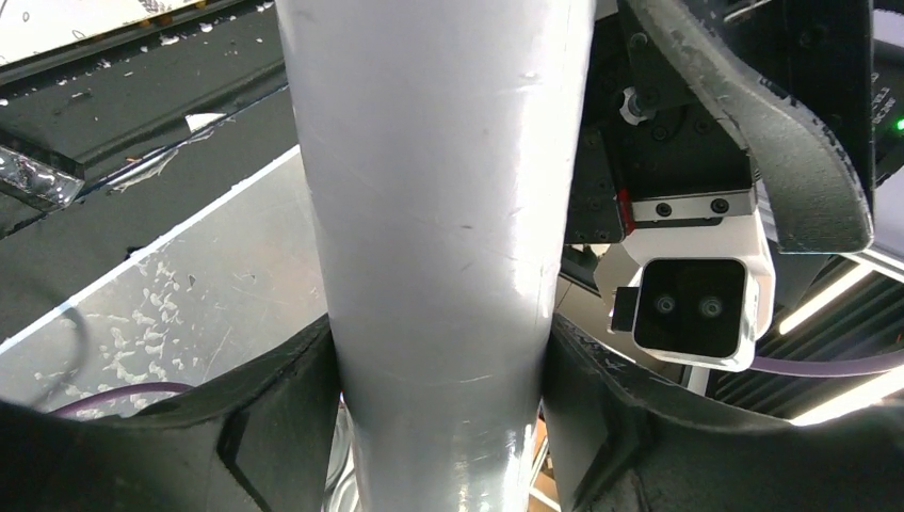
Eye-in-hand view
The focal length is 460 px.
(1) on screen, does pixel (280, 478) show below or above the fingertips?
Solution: Pixel (280, 478) appears below the fingertips in the picture.
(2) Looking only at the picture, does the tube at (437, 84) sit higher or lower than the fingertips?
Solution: The tube at (437, 84) is higher in the picture.
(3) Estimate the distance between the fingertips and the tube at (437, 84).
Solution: 90 mm from the fingertips.
